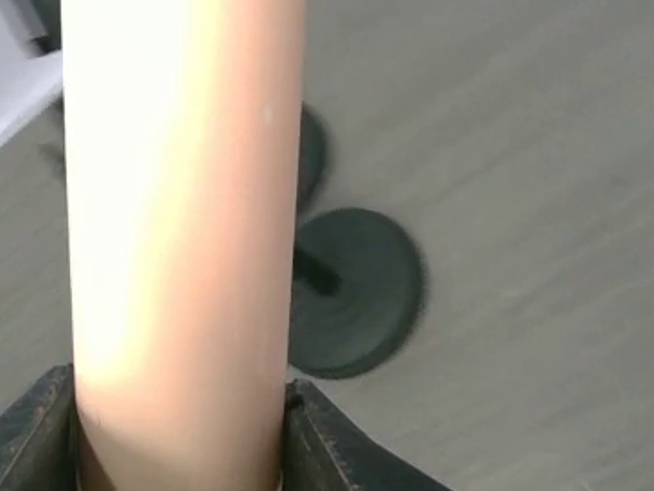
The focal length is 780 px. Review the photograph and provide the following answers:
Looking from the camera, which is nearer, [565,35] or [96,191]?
[96,191]

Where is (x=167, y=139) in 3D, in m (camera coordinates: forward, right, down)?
(0.097, -0.020, -0.013)

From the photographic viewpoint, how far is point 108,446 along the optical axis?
10.8 cm

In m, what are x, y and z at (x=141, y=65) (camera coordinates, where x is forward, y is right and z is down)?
(0.095, -0.023, -0.022)

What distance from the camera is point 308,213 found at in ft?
1.775

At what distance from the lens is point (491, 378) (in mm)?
444

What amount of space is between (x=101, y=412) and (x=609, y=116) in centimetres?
42.1

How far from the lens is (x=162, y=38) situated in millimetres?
94

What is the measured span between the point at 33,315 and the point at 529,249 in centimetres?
40.1

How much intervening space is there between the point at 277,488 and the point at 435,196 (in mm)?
396

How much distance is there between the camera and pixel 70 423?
11.4cm

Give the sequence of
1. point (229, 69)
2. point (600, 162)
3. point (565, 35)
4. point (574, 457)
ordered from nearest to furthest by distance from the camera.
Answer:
point (229, 69)
point (574, 457)
point (600, 162)
point (565, 35)

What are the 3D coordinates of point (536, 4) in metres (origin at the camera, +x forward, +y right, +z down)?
(0.522, 0.127, -0.149)

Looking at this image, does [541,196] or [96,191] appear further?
[541,196]

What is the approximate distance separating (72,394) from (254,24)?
0.065 meters

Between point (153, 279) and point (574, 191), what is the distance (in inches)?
15.64

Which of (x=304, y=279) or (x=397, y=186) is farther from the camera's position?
(x=397, y=186)

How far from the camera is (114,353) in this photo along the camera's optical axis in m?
0.104

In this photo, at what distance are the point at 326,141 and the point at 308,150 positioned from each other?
0.053ft

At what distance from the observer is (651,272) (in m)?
0.430

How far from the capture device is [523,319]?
45.0cm

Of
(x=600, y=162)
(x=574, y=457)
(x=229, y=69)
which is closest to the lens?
(x=229, y=69)

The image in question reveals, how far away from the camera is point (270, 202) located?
0.348ft
